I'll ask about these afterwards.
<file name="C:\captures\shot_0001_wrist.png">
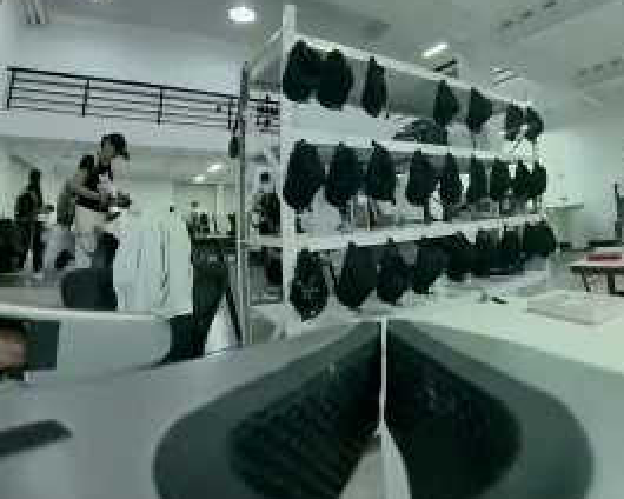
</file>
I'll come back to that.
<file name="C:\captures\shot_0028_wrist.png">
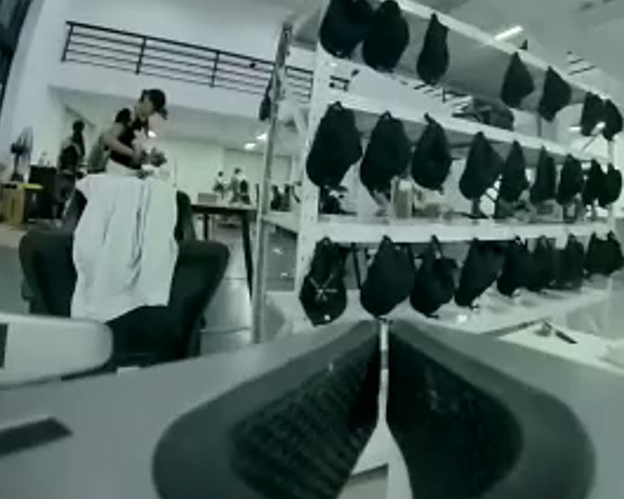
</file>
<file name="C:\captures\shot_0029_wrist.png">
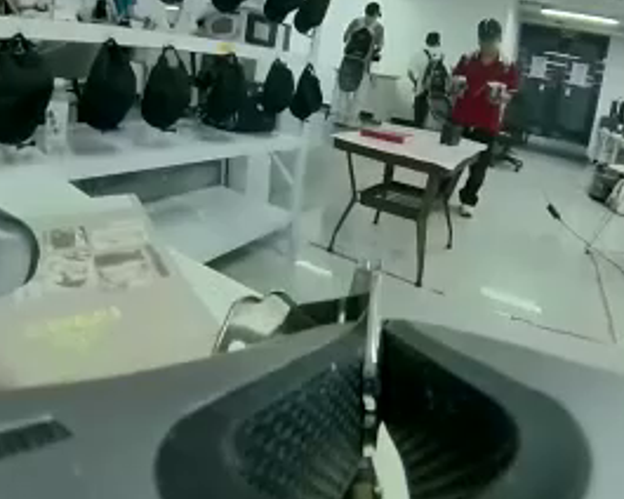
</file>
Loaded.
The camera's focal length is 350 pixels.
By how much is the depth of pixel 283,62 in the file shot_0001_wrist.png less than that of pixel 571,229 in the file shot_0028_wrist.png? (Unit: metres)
0.26 m
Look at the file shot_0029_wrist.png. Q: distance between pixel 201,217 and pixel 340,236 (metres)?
~0.83 m
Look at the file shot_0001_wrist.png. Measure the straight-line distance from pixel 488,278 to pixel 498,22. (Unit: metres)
~2.49 m
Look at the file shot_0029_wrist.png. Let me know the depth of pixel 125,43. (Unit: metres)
~0.89 m
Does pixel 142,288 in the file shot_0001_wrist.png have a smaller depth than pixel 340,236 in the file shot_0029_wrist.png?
Yes
